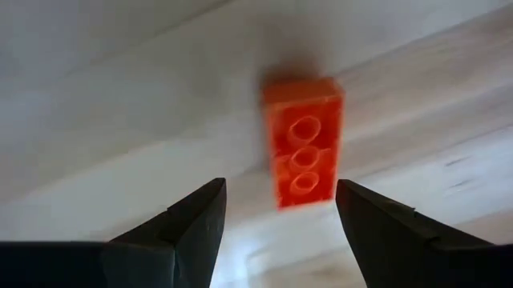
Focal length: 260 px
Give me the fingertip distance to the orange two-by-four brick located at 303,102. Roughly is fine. 4 cm
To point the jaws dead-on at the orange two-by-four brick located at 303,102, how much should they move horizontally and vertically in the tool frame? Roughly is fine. right 1 cm, up 4 cm
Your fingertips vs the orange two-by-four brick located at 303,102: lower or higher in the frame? lower
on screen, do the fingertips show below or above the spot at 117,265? above
